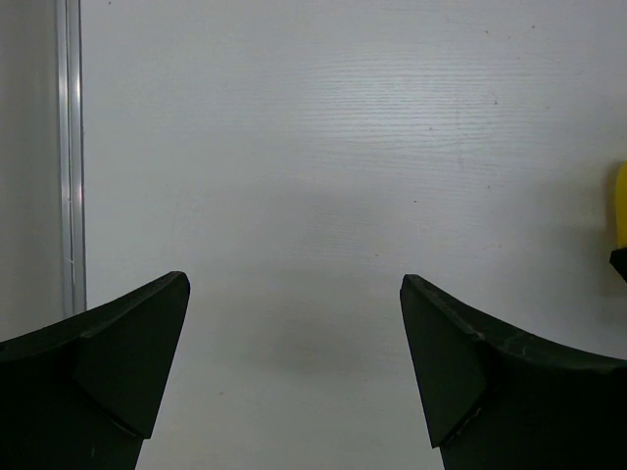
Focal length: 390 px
- What's the depth to the spot at column 55, row 299?
- 43.4 cm
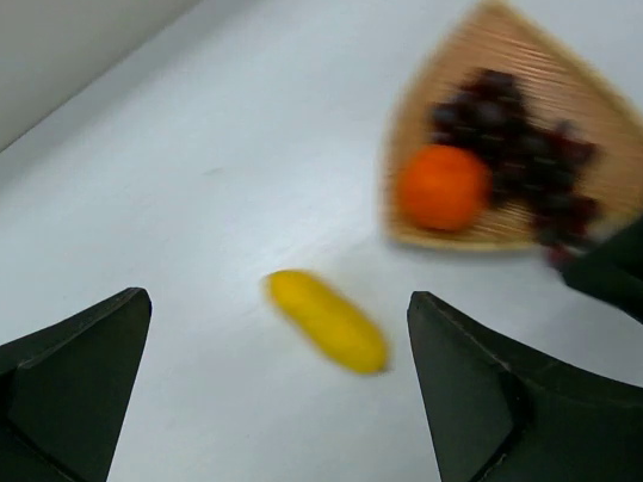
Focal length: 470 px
- What's the depth to the spot at column 8, row 430?
- 7.7 cm
